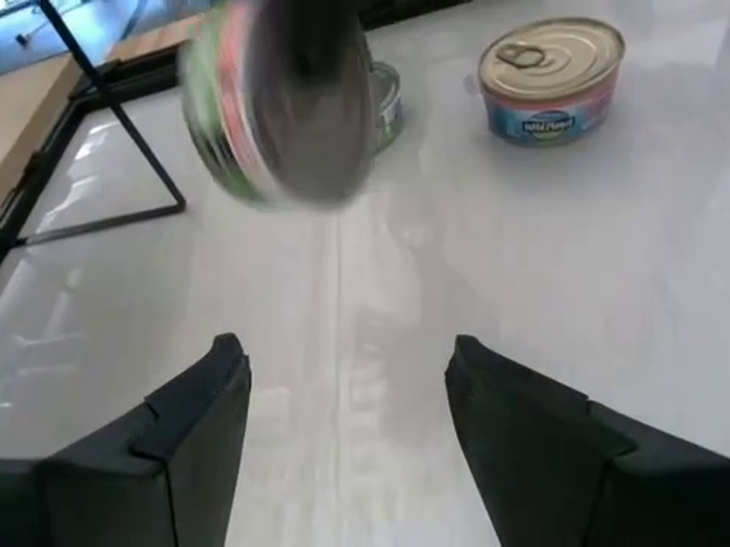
Question: Relative to my fingertips, how far to the side is the can at column 551, row 61? Reply in plain English.
Answer: 15.1 centimetres to the right, roughly.

Question: on the wrist cam picture how far up or down is the can at column 551, row 61 from where the fingers aim
Reply in plain English.
Answer: A correction of 8.0 centimetres up.

Question: 20 centimetres forward along the gripper axis — would that still leave it short of the can at column 551, row 61?
Answer: yes

